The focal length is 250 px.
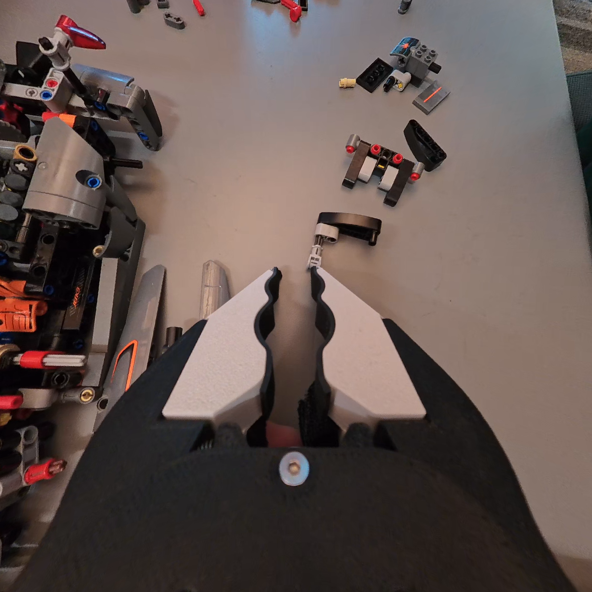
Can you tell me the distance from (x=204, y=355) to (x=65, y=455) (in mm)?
112

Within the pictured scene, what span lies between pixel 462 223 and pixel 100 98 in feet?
0.778

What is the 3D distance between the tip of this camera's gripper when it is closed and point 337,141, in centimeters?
10.9

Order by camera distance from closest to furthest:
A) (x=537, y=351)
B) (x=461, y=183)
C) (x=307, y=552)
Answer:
(x=307, y=552) → (x=537, y=351) → (x=461, y=183)

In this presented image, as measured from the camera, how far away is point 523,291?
0.561ft

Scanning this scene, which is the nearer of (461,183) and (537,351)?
(537,351)

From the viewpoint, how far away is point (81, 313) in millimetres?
128

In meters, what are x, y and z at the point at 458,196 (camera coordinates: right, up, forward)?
(0.121, 0.074, 0.184)

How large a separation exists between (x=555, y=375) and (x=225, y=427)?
209 millimetres

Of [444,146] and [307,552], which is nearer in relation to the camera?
[307,552]

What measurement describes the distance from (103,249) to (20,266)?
1.53 inches

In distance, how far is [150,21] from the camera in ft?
0.628

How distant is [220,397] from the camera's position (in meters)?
0.066

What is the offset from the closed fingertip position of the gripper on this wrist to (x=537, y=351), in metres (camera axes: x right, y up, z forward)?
(0.157, -0.051, 0.010)

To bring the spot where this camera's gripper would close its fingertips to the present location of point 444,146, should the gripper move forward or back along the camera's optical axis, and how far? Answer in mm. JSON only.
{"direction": "forward", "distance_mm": 42}

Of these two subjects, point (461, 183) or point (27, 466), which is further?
point (461, 183)

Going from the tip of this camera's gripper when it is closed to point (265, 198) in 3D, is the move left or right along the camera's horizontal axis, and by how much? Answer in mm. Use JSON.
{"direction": "left", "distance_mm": 20}

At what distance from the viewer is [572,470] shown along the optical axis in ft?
0.479

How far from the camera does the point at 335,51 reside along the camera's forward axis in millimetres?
204

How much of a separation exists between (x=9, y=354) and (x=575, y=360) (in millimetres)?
312

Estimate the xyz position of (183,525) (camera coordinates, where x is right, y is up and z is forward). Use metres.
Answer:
(-0.019, -0.039, 0.042)

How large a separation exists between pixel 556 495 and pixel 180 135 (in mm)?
321

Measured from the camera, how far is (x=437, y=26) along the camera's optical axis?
22.5 centimetres

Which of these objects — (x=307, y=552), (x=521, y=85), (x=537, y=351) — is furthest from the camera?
(x=521, y=85)

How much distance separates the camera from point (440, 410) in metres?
0.063

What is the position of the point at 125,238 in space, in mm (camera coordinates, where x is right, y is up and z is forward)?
(-94, 32, 137)

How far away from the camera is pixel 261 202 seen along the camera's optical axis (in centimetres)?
16.6
